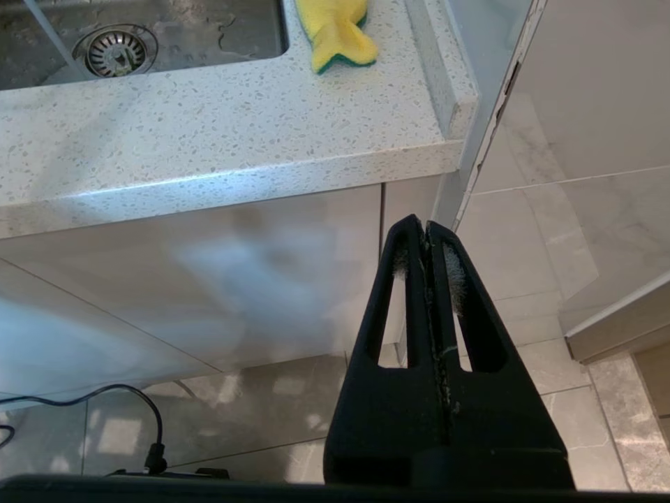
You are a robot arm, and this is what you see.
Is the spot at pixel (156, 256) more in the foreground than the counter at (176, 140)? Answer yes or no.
No
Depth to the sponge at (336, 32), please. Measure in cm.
About 34.0cm
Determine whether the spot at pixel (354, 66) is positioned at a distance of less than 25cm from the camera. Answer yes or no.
No
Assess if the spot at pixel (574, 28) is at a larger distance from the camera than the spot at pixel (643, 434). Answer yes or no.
No
